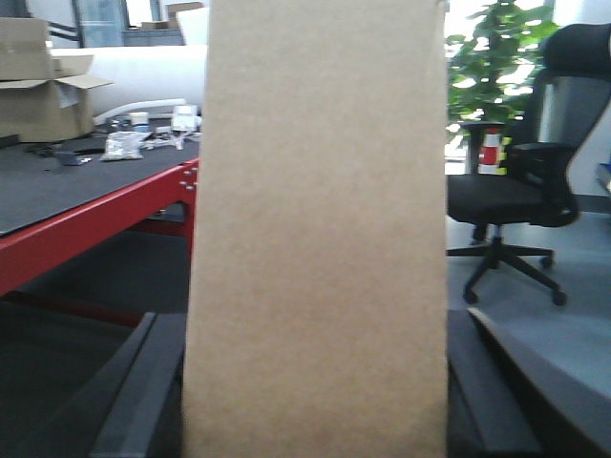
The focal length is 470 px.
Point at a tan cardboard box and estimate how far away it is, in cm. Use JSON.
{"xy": [321, 229], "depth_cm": 8.7}
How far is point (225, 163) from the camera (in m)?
0.09
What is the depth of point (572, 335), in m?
1.93
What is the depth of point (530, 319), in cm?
203.7
